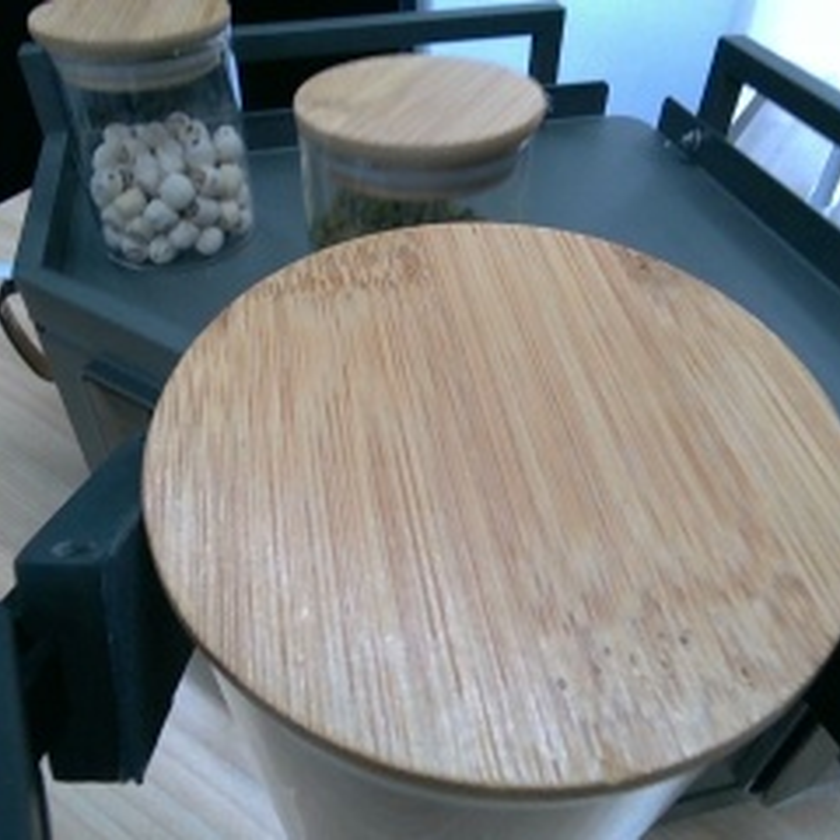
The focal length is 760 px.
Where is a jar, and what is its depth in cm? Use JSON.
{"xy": [141, 57], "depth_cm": 24.1}
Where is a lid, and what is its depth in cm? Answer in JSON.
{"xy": [393, 110], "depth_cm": 19.6}
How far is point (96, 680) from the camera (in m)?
0.068
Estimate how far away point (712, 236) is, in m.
0.316
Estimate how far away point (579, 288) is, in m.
0.074
